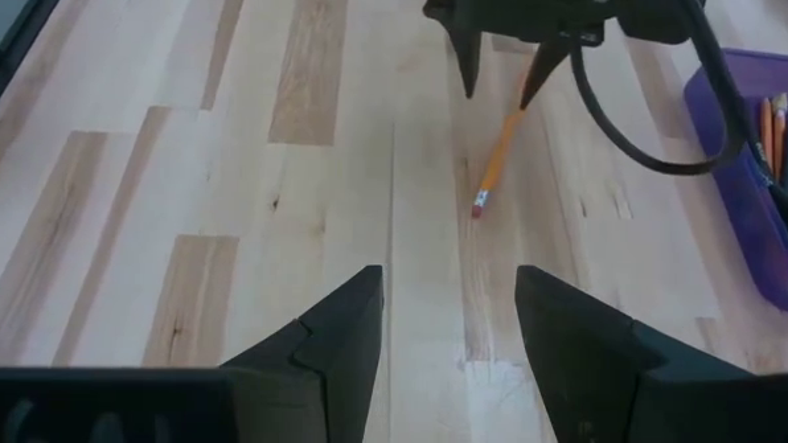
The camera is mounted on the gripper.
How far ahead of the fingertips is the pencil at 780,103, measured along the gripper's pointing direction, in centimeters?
28.7cm
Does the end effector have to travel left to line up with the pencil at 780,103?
No
